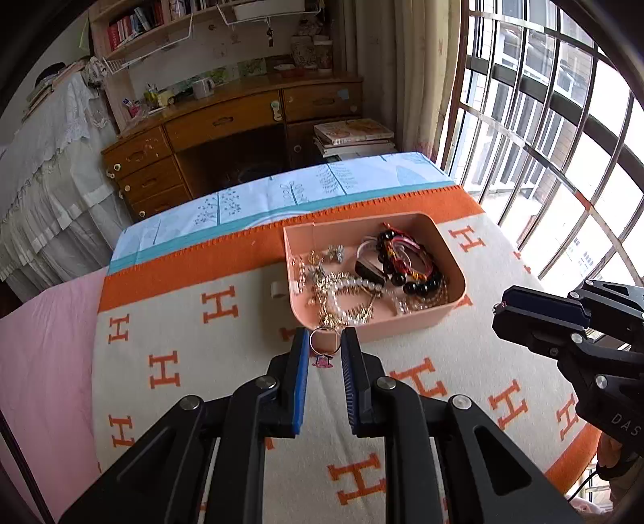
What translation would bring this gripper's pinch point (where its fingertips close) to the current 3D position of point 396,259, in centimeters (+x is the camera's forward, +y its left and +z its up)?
(11.3, -7.7, 4.9)

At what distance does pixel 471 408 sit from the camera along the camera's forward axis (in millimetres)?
61

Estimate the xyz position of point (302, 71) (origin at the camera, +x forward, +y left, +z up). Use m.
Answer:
(0.877, 0.087, 0.945)

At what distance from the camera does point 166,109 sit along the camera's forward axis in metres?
0.825

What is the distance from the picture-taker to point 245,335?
10.02 inches

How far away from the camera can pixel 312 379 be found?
0.224 metres

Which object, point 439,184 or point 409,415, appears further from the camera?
point 439,184

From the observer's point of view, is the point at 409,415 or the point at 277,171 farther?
the point at 277,171

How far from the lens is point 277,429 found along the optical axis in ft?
0.218

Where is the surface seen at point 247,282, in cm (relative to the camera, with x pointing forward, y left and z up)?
(29.5, 9.0, -1.1)

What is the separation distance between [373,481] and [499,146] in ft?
2.870

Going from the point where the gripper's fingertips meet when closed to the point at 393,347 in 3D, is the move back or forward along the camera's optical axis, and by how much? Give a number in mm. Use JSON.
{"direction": "forward", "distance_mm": 106}

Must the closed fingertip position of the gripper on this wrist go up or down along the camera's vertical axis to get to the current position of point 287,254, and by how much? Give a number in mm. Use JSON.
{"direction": "up", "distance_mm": 54}

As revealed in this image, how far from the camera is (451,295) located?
244 mm

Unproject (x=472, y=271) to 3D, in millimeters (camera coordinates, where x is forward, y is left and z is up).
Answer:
(281, -199, 3)

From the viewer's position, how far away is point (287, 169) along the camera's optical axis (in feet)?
3.694

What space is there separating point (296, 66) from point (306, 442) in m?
1.495

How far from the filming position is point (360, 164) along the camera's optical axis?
17.25 inches

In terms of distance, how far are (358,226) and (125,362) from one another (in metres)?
0.348

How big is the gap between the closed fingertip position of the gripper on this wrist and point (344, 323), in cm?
11.7

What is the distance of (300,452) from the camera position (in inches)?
7.16

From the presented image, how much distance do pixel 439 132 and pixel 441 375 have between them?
2.135 feet

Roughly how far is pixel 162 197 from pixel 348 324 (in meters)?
1.152

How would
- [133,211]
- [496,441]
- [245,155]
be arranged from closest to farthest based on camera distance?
[496,441]
[133,211]
[245,155]

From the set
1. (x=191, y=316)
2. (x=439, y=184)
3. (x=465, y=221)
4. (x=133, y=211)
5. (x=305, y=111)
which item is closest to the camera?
(x=191, y=316)

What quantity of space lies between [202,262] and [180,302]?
67 mm
